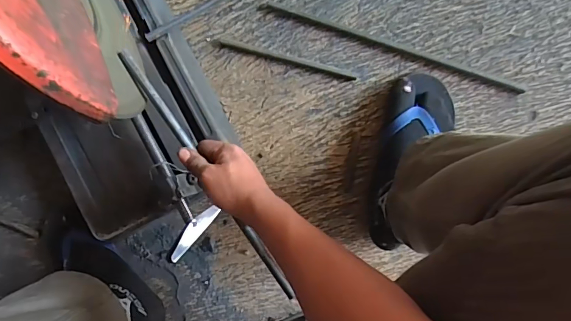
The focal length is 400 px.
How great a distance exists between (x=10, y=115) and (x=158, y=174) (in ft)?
0.997

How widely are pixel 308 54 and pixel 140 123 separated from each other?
0.277m

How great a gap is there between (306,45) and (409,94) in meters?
0.175

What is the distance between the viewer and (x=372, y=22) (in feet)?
2.066

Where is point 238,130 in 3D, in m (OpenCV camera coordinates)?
(-0.078, -0.048, 0.649)

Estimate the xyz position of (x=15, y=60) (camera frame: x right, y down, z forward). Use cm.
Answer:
(-17.2, -6.3, 25.1)

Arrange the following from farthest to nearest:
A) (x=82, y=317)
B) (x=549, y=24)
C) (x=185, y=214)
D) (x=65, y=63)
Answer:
(x=549, y=24) → (x=185, y=214) → (x=82, y=317) → (x=65, y=63)

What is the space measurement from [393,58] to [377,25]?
0.057 meters

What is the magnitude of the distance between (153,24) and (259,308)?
470 mm

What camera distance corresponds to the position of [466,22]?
62.0 centimetres

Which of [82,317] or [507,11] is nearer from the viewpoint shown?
[82,317]

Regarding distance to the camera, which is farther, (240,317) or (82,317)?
(240,317)

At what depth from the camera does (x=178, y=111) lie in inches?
23.18

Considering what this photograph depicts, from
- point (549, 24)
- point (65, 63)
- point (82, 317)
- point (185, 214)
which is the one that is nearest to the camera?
point (65, 63)

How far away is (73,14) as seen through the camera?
32.2 centimetres

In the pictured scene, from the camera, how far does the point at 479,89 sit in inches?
24.36

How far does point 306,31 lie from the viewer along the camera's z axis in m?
0.639

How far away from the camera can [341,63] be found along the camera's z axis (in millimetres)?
633

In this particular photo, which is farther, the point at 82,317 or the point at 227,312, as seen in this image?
the point at 227,312

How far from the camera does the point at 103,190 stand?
601mm

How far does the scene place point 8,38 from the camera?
243mm

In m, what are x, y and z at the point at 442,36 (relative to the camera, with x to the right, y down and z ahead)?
(0.235, -0.186, 0.622)

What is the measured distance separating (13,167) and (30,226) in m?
0.106
